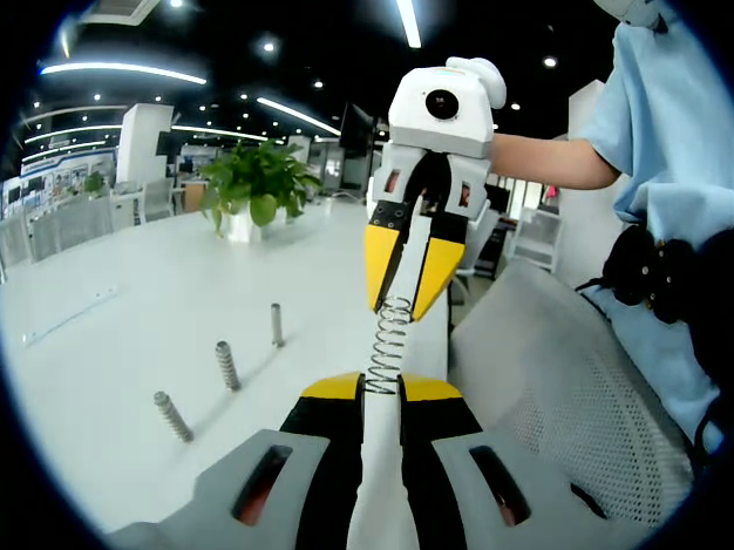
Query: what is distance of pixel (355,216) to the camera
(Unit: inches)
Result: It's about 50.2 inches away.
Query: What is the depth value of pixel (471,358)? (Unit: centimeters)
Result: That's 28.5 centimeters.
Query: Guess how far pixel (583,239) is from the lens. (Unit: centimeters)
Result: Approximately 137.0 centimeters.
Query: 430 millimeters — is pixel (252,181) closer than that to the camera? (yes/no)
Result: no
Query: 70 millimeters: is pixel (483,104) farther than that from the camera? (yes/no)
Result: yes
